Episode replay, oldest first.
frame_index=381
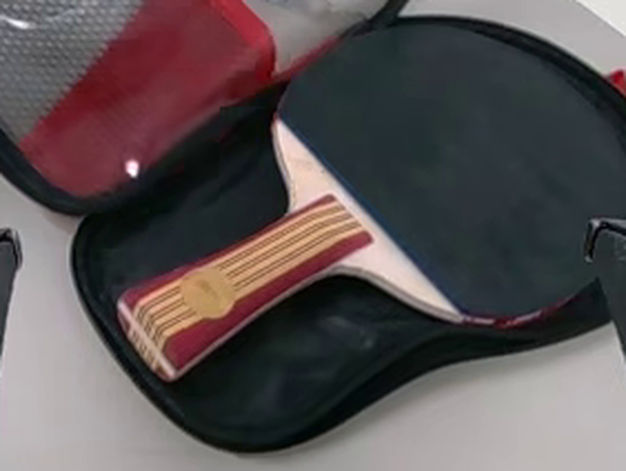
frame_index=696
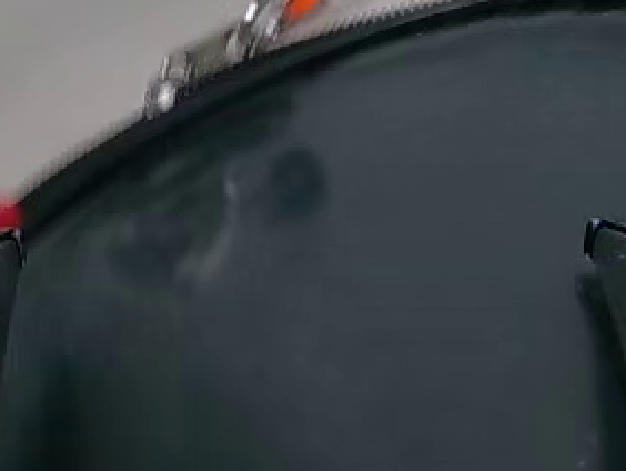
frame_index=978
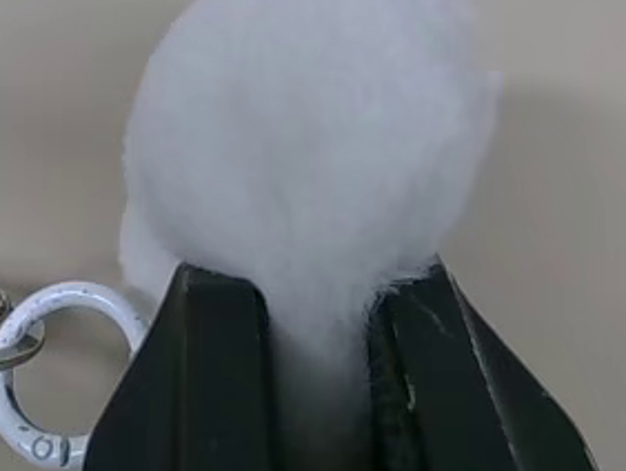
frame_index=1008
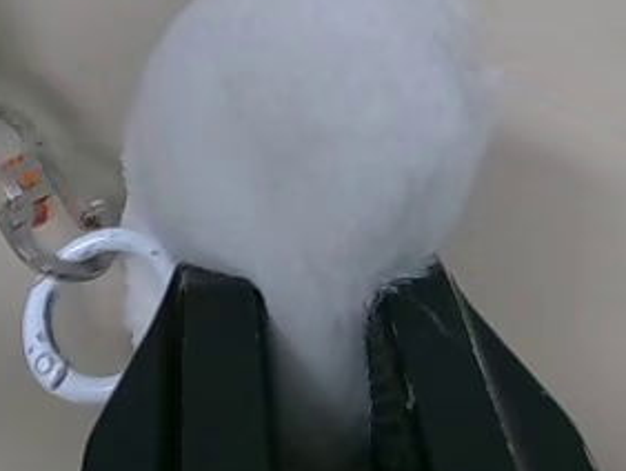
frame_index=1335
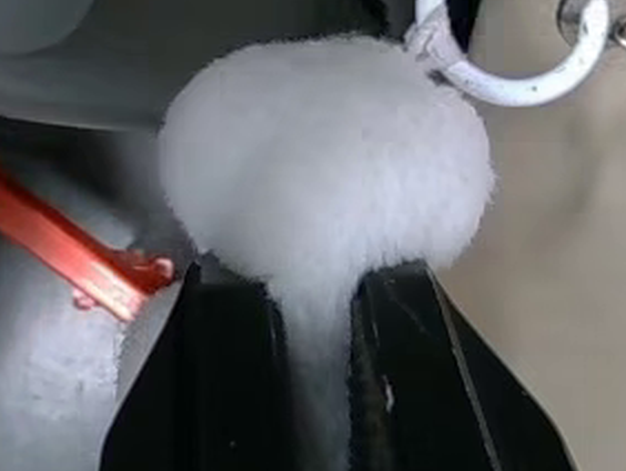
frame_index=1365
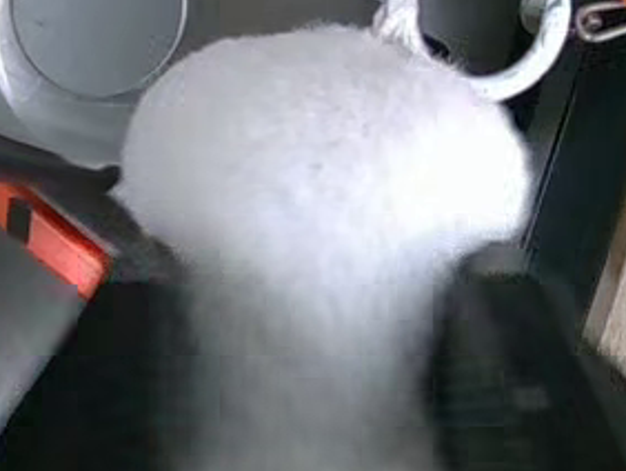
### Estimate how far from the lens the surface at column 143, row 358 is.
I'd estimate 7.3 cm.

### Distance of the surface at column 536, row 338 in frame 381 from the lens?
About 34.1 cm.

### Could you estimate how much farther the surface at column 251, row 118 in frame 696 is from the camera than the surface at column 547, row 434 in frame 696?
It's 3.2 cm deeper.

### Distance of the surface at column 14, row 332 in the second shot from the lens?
Roughly 10.9 cm.

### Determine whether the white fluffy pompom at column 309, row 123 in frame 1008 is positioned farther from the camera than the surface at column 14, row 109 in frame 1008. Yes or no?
no

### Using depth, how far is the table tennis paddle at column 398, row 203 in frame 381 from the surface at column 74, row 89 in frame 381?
Around 13.8 cm, point to point.

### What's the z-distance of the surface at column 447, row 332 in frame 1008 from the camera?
I'd say 7.3 cm.

